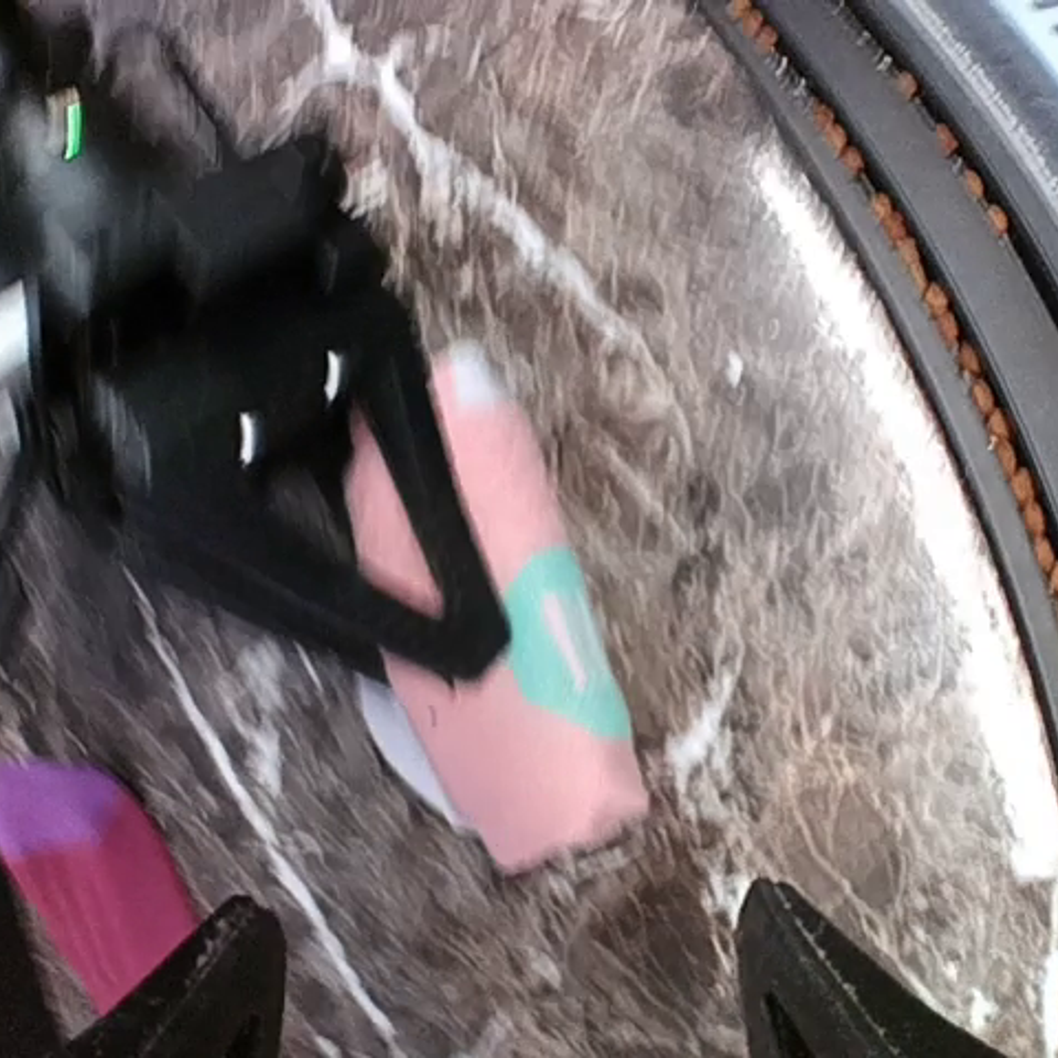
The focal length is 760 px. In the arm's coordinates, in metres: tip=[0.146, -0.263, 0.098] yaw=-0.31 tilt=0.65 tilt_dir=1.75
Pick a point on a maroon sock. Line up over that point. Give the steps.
Maroon sock: pixel (69, 836)
Going straight down, the gripper lands at: (606, 831)
Gap right in the image ≈ -0.195 m
Gap up in the image ≈ -0.032 m
Image right, in the arm's axes = (cos(yaw), sin(yaw)) = (cos(-0.31), sin(-0.31)) = (0.952, -0.305)
Image up, in the arm's axes = (-sin(yaw), cos(yaw)) = (0.305, 0.952)
Move = gap right × image right + gap up × image up = -0.195 × (0.952, -0.305) + (-0.032) × (0.305, 0.952) = (-0.195, 0.029) m
Target = tip + move = (0.146, -0.263) + (-0.195, 0.029) = (-0.049, -0.234) m
Distance to move = √((-0.195)² + 0.029²) = 0.197 m
Lined up to begin with (within 0.02 m)? 0.197 ≥ 0.02, so no
